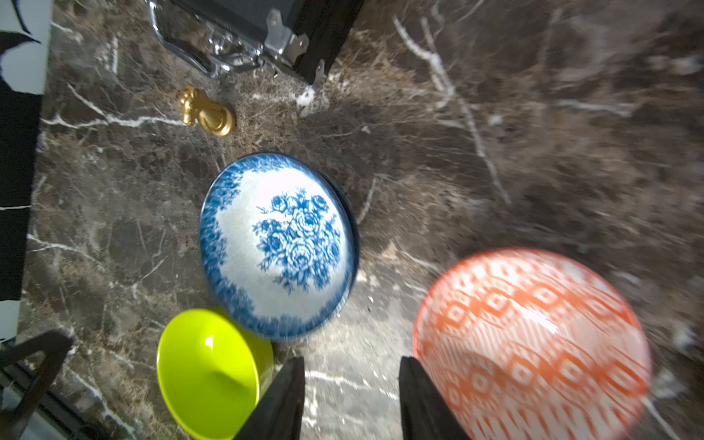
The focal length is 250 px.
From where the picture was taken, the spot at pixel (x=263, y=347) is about 22.6 cm away.
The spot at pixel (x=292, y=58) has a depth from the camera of 17.7 cm.
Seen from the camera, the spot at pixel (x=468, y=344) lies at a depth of 18.0 cm.
